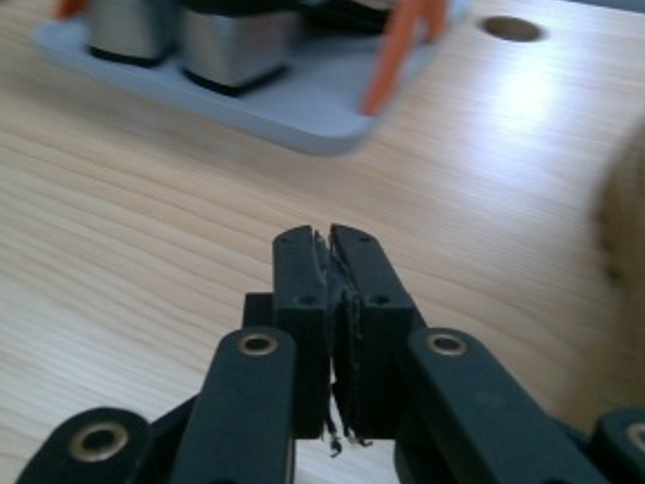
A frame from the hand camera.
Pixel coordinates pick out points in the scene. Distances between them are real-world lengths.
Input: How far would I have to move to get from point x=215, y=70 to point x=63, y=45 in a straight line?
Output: Around 12.0cm
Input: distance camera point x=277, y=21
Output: Around 26.5cm
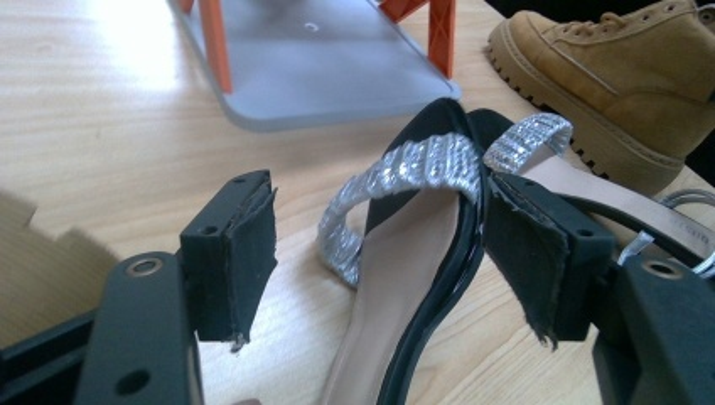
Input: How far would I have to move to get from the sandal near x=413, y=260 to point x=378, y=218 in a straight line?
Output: Around 4.5cm
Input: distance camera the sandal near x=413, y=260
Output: Around 16.3cm
